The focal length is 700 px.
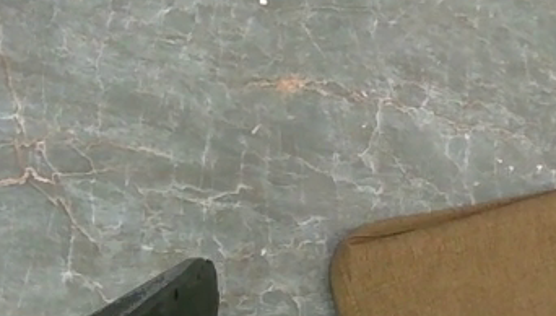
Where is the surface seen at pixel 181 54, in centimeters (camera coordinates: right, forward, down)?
(-5.2, 41.9, -5.8)

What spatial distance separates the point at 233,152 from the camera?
16.24 inches

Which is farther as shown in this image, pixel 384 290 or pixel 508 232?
pixel 508 232

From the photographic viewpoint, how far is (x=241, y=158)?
1.354ft

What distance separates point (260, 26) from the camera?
17.41 inches

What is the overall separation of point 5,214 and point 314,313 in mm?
164

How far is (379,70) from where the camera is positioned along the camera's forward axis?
18.21 inches

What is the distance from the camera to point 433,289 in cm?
42.8

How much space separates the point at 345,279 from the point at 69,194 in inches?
6.09

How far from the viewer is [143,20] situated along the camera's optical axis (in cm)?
41.8

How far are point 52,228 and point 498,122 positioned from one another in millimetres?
295

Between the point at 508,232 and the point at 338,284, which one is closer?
the point at 338,284

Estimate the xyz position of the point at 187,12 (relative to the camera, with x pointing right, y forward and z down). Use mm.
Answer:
(-50, 428, -84)

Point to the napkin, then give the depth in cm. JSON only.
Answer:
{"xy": [478, 298], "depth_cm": 43.6}

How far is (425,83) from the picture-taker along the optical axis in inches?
18.59

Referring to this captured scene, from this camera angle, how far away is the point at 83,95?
0.395 meters

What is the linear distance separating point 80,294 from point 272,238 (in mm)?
103

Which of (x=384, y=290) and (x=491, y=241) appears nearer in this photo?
(x=384, y=290)
